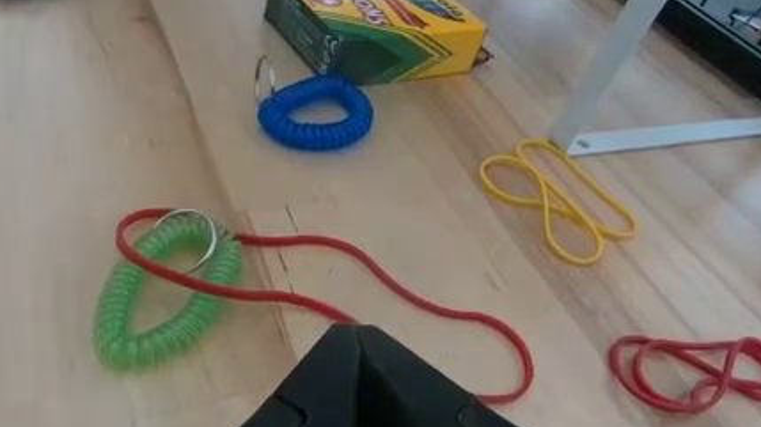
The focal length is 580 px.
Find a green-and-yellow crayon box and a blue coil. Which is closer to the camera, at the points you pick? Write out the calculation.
Green-and-yellow crayon box: pixel (373, 23), depth ≈ 28.1 cm
Blue coil: pixel (309, 137), depth ≈ 24.6 cm
Compare the depths: 24.6 < 28.1
Closer to the camera: blue coil
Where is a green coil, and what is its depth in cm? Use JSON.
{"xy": [128, 349], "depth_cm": 16.8}
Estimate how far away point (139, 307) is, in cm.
18.0
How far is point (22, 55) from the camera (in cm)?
25.2
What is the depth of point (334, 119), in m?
0.268
